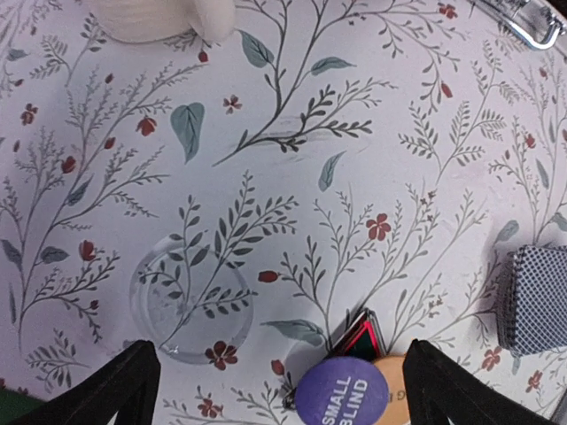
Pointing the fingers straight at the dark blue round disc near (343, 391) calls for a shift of 3.0 centimetres right and 4.6 centimetres down.
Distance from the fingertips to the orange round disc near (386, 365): 6.9 centimetres.
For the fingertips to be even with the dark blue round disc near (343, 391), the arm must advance 1.3 centimetres.
